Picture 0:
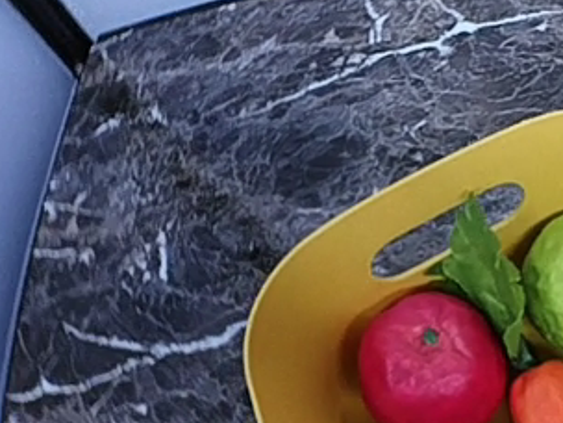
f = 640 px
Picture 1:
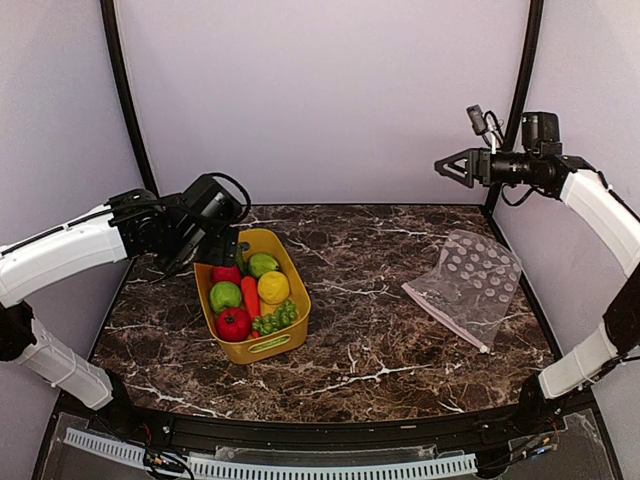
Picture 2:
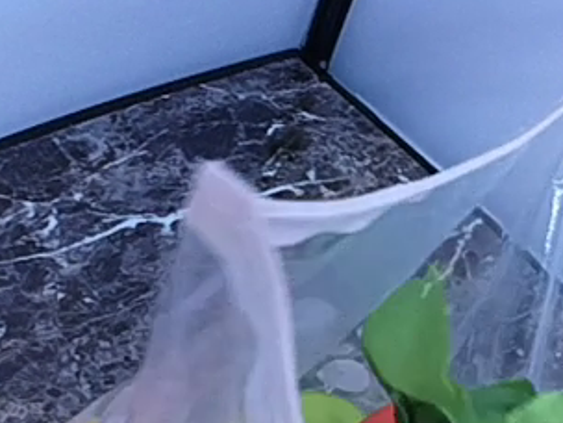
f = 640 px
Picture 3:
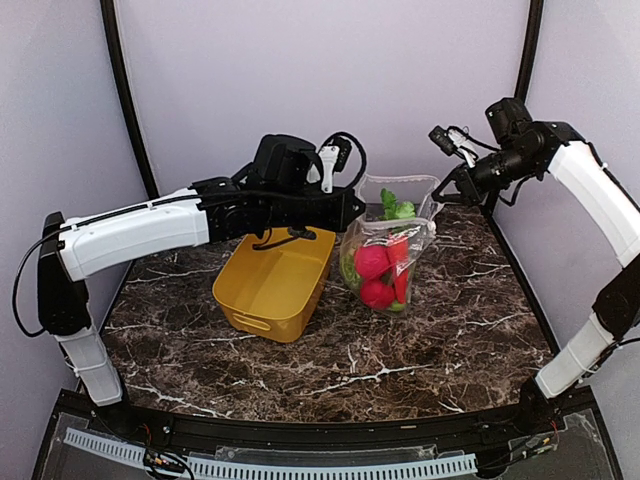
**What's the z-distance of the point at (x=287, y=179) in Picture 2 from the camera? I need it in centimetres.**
The z-distance from the camera to the point at (x=287, y=179) in Picture 2 is 60.0 cm.

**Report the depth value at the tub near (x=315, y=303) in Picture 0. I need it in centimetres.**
The camera is separated from the tub near (x=315, y=303) in Picture 0 by 28.5 cm.

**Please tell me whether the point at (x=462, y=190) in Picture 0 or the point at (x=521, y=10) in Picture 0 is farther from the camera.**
When the point at (x=462, y=190) in Picture 0 and the point at (x=521, y=10) in Picture 0 are compared by camera distance, the farther is the point at (x=521, y=10) in Picture 0.

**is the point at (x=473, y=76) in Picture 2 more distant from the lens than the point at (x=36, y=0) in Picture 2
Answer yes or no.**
yes

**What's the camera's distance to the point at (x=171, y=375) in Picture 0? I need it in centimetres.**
Measured from the camera, the point at (x=171, y=375) in Picture 0 is 39.4 cm away.

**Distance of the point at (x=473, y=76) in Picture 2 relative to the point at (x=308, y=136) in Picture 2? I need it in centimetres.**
The straight-line distance between the point at (x=308, y=136) in Picture 2 and the point at (x=473, y=76) in Picture 2 is 19.4 cm.

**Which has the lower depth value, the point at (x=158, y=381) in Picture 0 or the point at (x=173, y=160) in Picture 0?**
Checking the point at (x=158, y=381) in Picture 0 against the point at (x=173, y=160) in Picture 0, the one with less depth is the point at (x=158, y=381) in Picture 0.

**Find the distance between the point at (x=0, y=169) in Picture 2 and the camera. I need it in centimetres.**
The image puts the point at (x=0, y=169) in Picture 2 at a depth of 52.4 cm.

